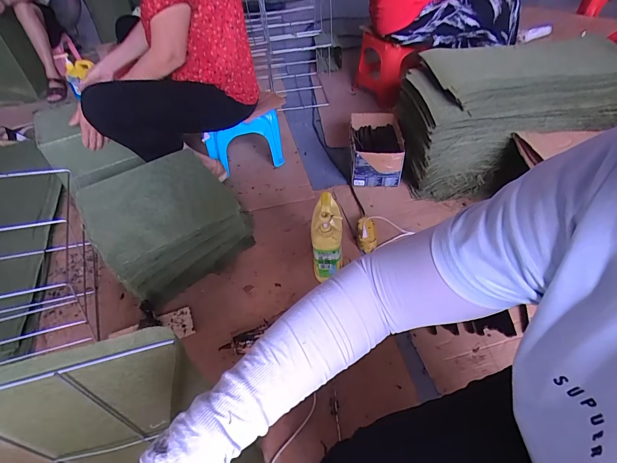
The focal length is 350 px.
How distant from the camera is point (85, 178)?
115.6cm

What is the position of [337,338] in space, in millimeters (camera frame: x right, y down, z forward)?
(26, 95, 311)

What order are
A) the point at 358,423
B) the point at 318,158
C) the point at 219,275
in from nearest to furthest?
the point at 358,423, the point at 219,275, the point at 318,158

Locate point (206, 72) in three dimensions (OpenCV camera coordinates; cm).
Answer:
(-30.0, -46.5, 103.2)

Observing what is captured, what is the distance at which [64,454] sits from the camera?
516mm

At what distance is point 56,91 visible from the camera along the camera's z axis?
1809 mm

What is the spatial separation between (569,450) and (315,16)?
2.162 meters

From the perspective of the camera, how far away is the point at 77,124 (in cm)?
103.3

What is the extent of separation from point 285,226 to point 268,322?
13.61 inches

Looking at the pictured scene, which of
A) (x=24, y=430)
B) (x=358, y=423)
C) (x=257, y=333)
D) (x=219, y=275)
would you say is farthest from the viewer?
(x=219, y=275)

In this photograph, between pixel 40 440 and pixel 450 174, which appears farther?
pixel 450 174

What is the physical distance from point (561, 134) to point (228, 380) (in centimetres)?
113.8

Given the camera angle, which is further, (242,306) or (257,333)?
(242,306)

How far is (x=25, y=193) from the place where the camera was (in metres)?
0.915

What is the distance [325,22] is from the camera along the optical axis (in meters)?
2.136

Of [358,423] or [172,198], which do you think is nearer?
[358,423]

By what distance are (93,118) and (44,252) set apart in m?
0.431

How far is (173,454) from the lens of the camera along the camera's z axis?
0.233 meters

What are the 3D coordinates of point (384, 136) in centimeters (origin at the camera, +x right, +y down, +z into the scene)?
(29.2, -36.4, 135.8)

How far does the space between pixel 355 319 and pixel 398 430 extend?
13.8 centimetres

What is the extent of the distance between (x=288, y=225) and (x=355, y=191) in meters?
0.265

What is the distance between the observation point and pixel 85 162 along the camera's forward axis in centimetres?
113.6

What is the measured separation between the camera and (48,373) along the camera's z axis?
1.254 feet
